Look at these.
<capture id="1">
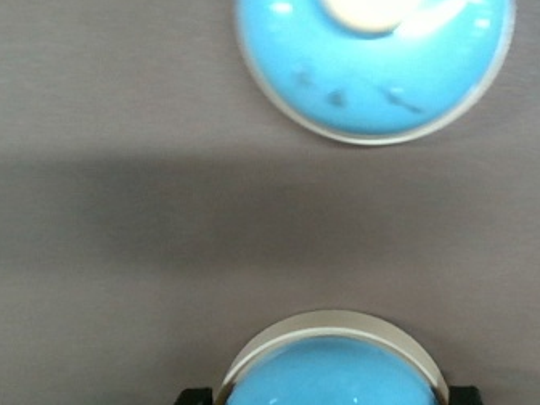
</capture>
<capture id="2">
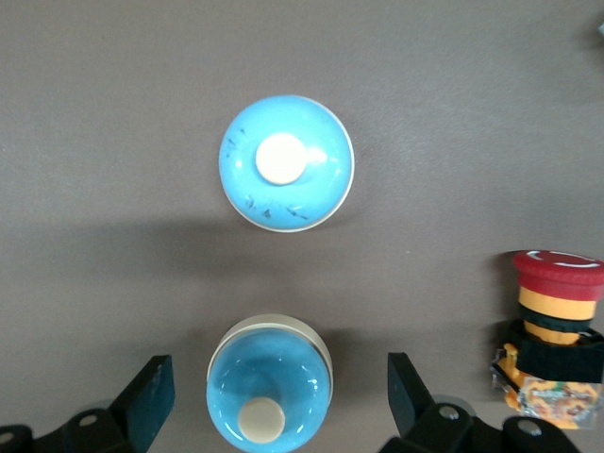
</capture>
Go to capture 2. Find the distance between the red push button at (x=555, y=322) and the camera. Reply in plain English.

Maybe 15.8 cm.

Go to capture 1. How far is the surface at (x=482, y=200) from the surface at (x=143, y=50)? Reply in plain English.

~9.4 cm

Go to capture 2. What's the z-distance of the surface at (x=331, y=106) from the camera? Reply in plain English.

About 17.7 cm from the camera.

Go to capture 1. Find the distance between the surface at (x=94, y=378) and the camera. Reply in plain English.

About 17.8 cm from the camera.

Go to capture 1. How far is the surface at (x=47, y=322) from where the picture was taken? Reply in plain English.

Somewhere near 17.8 cm.

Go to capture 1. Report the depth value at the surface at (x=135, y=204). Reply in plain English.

Around 16.9 cm.

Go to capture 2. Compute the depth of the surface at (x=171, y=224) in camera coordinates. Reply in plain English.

18.5 cm.

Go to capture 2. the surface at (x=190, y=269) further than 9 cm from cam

Yep.

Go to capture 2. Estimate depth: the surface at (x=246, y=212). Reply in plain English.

I'd estimate 15.8 cm.

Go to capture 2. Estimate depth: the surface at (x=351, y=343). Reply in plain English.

It's about 19.0 cm away.

